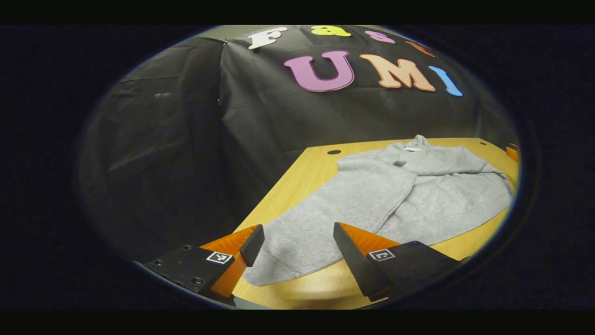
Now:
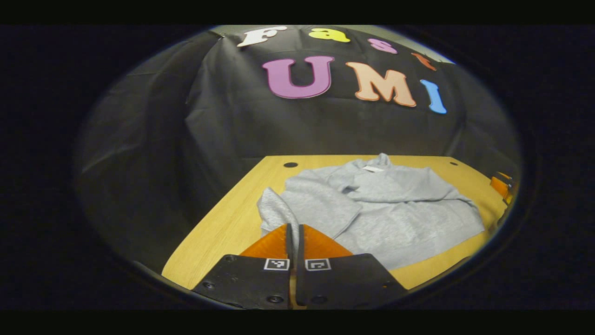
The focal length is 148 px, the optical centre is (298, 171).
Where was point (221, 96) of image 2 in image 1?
[254, 95]
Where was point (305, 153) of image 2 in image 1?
[344, 142]
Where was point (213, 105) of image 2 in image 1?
[247, 105]
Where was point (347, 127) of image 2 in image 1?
[379, 113]
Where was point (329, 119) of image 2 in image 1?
[361, 107]
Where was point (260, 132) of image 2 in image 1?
[298, 125]
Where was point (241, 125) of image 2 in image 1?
[279, 120]
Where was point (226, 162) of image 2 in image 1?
[268, 157]
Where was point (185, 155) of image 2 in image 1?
[225, 154]
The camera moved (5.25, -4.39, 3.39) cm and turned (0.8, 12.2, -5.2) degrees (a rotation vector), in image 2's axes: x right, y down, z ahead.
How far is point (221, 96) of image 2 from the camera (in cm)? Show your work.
Match in image 1: (254, 95)
Lens distortion: too large to triangulate
Depth ≈ 56.0 cm
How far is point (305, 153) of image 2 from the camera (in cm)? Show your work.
Match in image 1: (344, 142)
Lens distortion: small
Corrected for the turn = (344, 142) rotated by (-0.8, -12.2, 5.2) degrees = (313, 148)
Parallax in x = 313 − 305 = 8 px, too small to triangulate
Depth ≈ 68.6 cm
